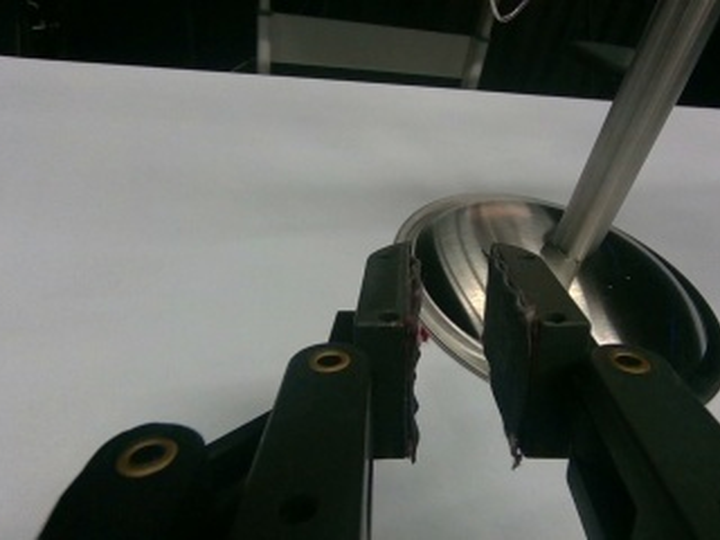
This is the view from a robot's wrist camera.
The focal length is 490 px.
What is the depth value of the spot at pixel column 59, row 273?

~0.183m

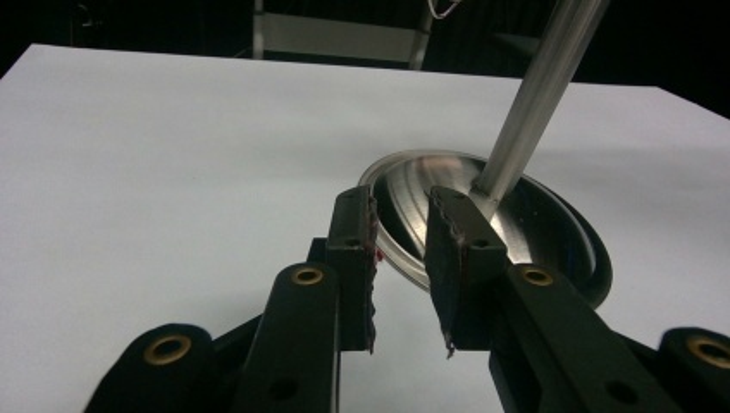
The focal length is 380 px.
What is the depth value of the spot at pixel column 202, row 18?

~1.364m

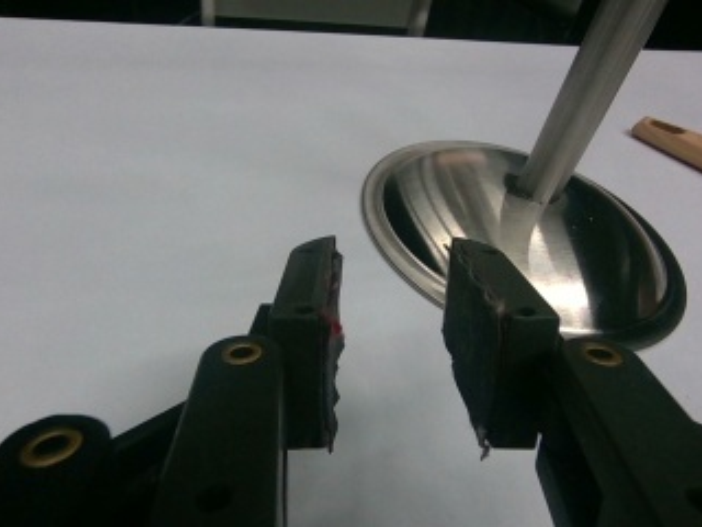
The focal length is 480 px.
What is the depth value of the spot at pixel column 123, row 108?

~0.248m

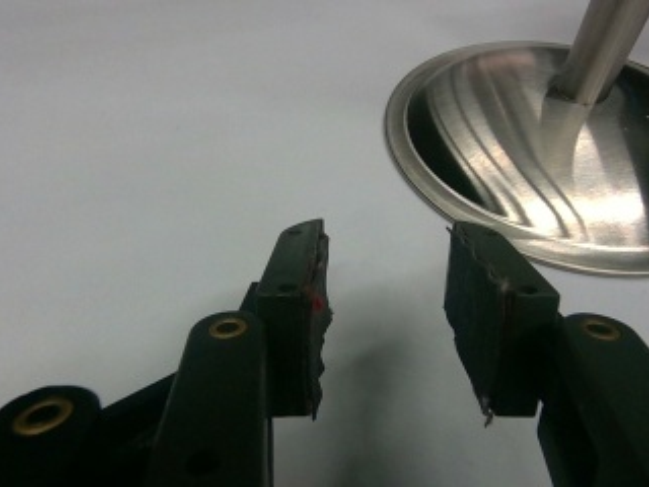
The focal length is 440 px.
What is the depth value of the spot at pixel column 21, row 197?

~0.172m

